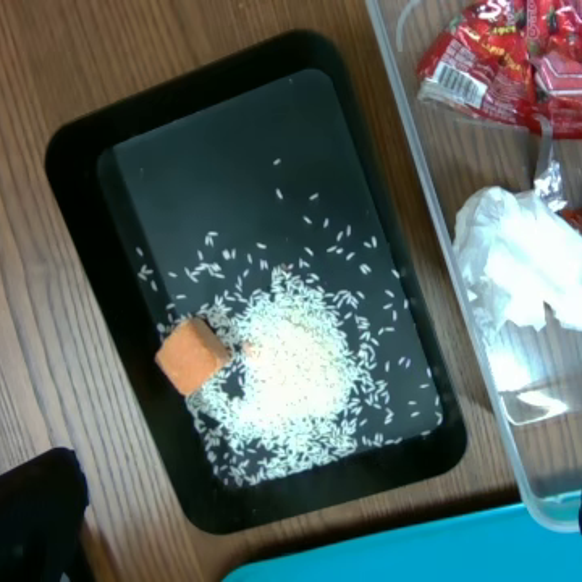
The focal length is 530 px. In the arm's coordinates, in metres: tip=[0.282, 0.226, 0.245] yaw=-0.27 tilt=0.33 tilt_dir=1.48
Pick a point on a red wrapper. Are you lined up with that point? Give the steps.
Red wrapper: pixel (479, 63)
Spot straight below the gripper: (356, 295)
Gap right in the image ≈ 0.070 m
Gap up in the image ≈ 0.139 m
Image right, in the arm's axes = (cos(yaw), sin(yaw)) = (cos(-0.27), sin(-0.27)) = (0.964, -0.267)
Image up, in the arm's axes = (-sin(yaw), cos(yaw)) = (0.267, 0.964)
Move = gap right × image right + gap up × image up = 0.070 × (0.964, -0.267) + 0.139 × (0.267, 0.964) = (0.105, 0.115) m
New position = tip + move = (0.282, 0.226) + (0.105, 0.115) = (0.387, 0.341) m
Length of the move = √(0.105² + 0.115²) = 0.156 m
Lined up (within 0.02 m)? 0.156 ≥ 0.02, so no
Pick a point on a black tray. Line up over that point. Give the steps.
Black tray: pixel (165, 175)
Spot straight below the gripper: (356, 295)
Gap right in the image ≈ -0.124 m
Gap up in the image ≈ 0.077 m
Image right, in the arm's axes = (cos(yaw), sin(yaw)) = (cos(-0.27), sin(-0.27)) = (0.964, -0.267)
Image up, in the arm's axes = (-sin(yaw), cos(yaw)) = (0.267, 0.964)
Move = gap right × image right + gap up × image up = -0.124 × (0.964, -0.267) + 0.077 × (0.267, 0.964) = (-0.099, 0.107) m
New position = tip + move = (0.282, 0.226) + (-0.099, 0.107) = (0.183, 0.333) m
Length of the move = √((-0.099)² + 0.107²) = 0.146 m
Lined up before moving (within 0.02 m)? 0.146 ≥ 0.02, so no
